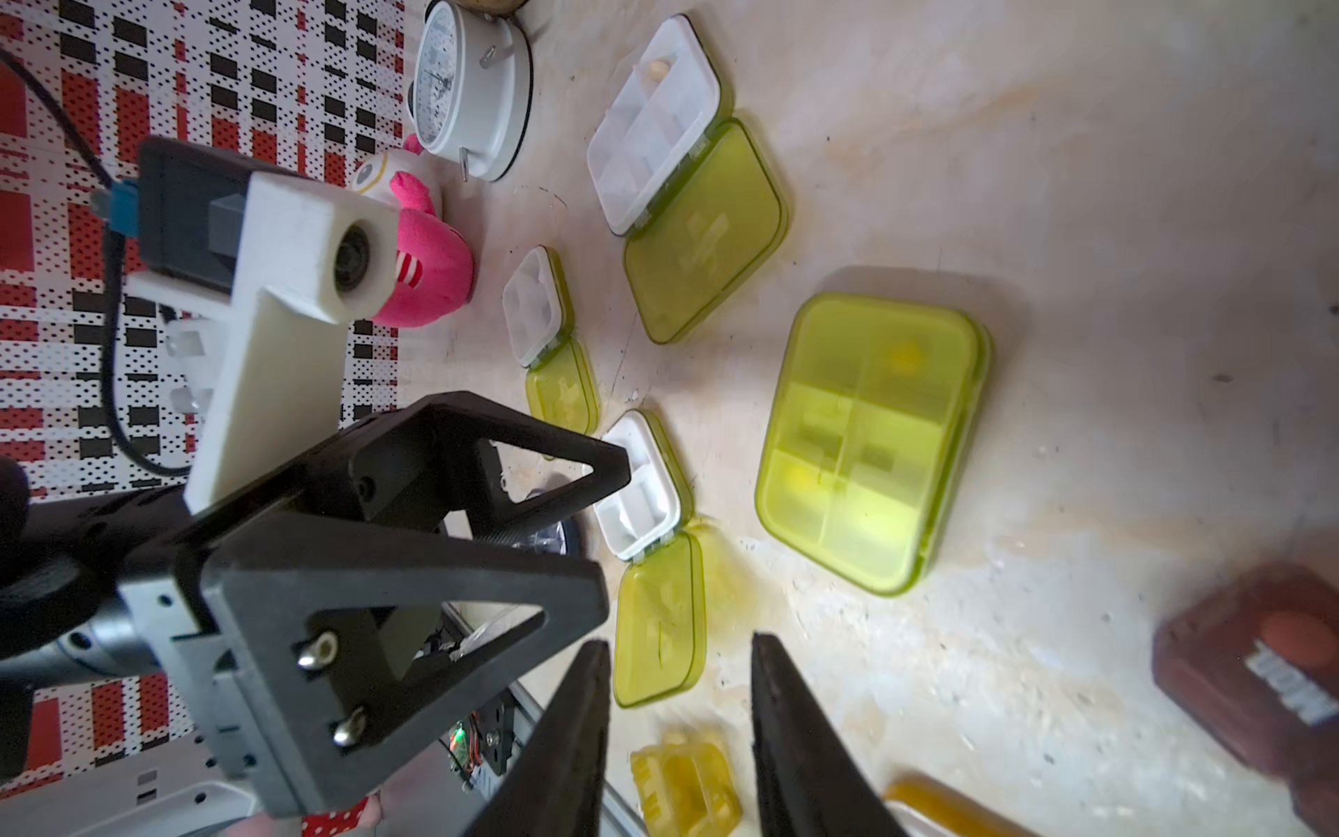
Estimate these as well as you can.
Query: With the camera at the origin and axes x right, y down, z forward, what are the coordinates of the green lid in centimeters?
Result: (-0.5, 9.9, 23.6)
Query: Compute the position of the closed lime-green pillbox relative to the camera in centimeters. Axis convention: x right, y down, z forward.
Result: (7.1, 1.1, 16.8)
